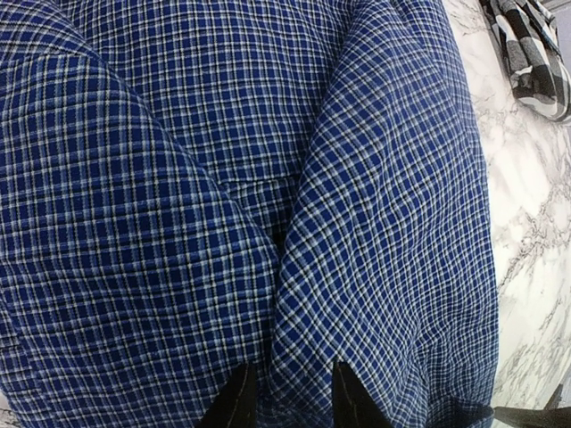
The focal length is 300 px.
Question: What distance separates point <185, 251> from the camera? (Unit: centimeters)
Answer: 9 centimetres

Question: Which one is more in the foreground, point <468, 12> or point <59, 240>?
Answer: Point <59, 240>

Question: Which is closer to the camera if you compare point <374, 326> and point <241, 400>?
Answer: Point <241, 400>

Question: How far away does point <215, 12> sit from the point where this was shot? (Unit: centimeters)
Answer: 11 centimetres

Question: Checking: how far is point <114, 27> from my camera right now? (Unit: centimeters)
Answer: 10 centimetres

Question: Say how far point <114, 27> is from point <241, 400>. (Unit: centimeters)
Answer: 15 centimetres

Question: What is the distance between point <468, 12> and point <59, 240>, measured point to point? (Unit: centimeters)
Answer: 38 centimetres

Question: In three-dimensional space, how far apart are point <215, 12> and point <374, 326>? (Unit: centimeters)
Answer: 16 centimetres

